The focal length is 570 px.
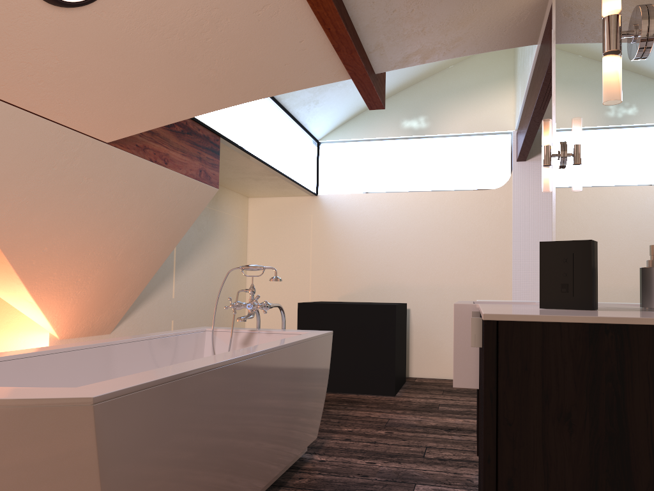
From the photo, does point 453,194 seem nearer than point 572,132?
No

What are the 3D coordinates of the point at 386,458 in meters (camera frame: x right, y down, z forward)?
(0.31, 1.01, 3.01)

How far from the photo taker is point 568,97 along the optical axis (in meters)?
2.39

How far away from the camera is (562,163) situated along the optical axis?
2.51m

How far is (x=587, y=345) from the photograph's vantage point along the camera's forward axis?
0.95m

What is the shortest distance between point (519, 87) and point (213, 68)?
3604mm

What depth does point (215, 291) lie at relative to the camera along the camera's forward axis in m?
5.57

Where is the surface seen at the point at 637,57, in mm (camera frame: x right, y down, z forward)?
(743, -503, 1356)

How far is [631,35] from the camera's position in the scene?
1.36 meters

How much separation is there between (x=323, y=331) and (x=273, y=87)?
1327 millimetres

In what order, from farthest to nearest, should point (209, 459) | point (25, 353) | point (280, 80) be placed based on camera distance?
point (280, 80), point (25, 353), point (209, 459)

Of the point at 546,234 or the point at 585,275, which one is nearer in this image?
the point at 585,275

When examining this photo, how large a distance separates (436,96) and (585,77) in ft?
13.4

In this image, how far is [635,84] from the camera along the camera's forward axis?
4.58 feet

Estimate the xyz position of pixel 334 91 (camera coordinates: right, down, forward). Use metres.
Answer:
(0.08, -1.67, 5.34)

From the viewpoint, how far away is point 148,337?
2657 millimetres

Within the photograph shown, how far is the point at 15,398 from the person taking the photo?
1160 mm

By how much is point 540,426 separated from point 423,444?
97.2 inches

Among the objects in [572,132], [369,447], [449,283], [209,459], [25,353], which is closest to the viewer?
[209,459]

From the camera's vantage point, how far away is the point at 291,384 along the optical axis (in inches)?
98.4

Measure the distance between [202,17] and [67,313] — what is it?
200cm

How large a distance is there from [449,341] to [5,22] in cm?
481
